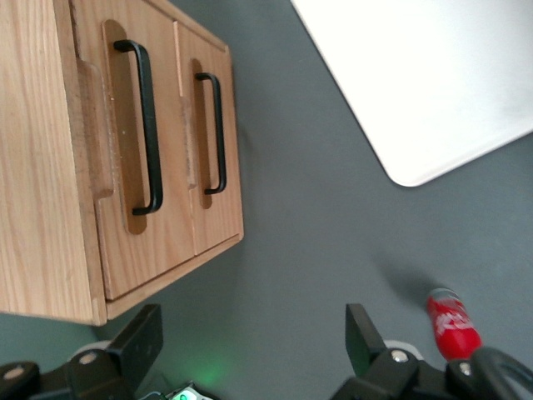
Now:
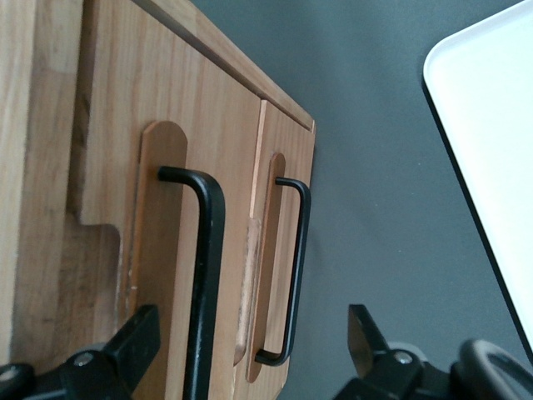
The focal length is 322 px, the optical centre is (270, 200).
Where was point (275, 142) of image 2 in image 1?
[190, 52]
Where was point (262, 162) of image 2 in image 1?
[182, 62]
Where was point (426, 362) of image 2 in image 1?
on the gripper
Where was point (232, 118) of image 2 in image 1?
[154, 29]
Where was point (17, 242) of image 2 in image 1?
[60, 58]
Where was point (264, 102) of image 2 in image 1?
[175, 23]
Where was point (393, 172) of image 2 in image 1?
[285, 71]
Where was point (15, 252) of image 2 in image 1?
[59, 62]
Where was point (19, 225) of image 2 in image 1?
[59, 51]
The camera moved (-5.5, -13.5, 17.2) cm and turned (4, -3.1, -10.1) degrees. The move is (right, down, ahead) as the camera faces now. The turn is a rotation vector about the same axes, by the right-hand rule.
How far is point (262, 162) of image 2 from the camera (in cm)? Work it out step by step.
Same point in image 1: (182, 62)
Lens distortion: small
Corrected for the turn = (182, 62) rotated by (-4, 3.1, 10.1) degrees = (225, 78)
Disparity in y = 78 − 162 = -84 px
Pixels from centre = 78 − 200 = -122 px
Depth = (focal length × move down − pixels from centre × move ahead) ÷ disparity = (322 × (-13.5) − (-122) × 17.2) ÷ (-84) = (-4347 − (-2098.4)) ÷ (-84) = -2248.6 ÷ (-84) = 26.8 cm
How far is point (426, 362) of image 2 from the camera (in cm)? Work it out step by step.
Same point in image 1: it moves with the camera, so can't triangulate
Depth by eye ≈ 9.8 cm
